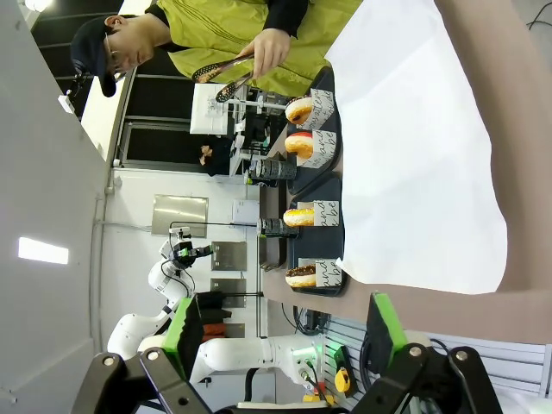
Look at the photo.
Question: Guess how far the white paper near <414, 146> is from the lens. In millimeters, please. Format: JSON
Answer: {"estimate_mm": 382}

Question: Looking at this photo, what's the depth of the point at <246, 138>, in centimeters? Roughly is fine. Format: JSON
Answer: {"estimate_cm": 331}

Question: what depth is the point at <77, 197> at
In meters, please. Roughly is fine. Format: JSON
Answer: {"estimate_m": 2.96}

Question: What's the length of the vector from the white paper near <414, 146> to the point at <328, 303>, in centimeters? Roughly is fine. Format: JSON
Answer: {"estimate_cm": 42}

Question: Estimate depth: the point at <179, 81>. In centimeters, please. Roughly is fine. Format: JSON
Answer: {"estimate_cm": 414}

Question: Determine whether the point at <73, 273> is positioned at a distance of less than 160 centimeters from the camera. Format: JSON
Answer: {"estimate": false}

